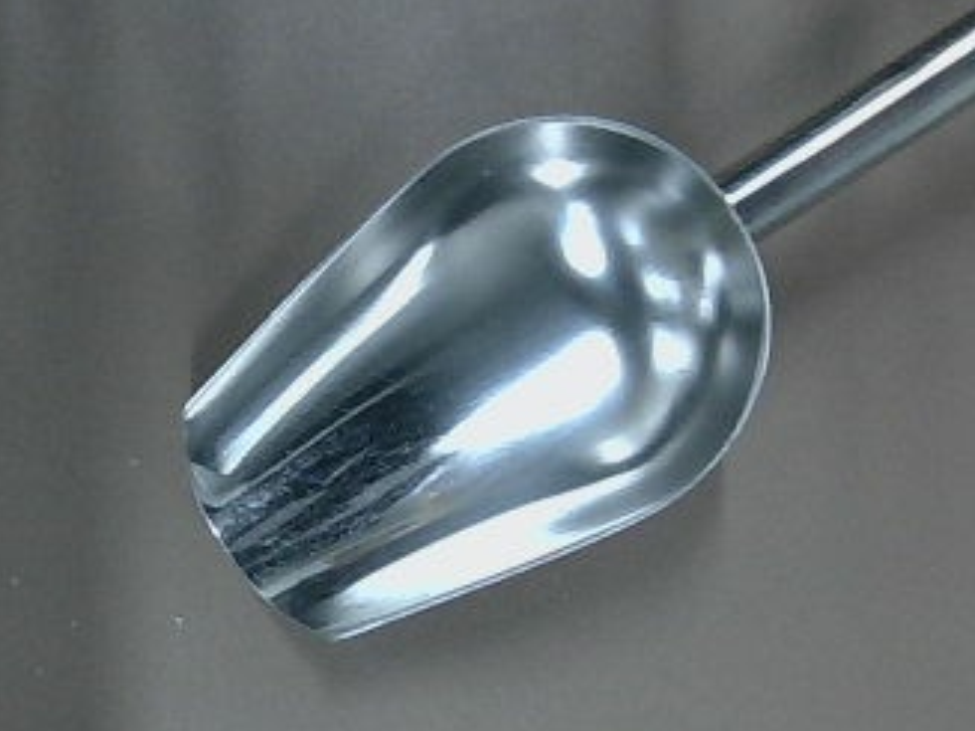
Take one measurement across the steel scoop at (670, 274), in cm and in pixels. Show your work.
Actual size ≈ 8.0 cm
Opposite edges: (535, 121), (762, 377)
Size in the image = sqrt((762 - 535)^2 + (377 - 121)^2) = 342 px
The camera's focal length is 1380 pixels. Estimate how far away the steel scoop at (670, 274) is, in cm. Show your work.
Depth = focal length * actual size / size in the image = 1380 * 8.0 / 342 = 32.3 cm
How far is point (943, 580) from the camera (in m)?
0.361
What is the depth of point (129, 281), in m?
0.357
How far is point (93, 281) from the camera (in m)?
0.357
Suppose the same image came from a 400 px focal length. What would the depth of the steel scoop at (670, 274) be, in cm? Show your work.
Depth = focal length * actual size / size in the image = 400 * 8.0 / 342 = 9.4 cm
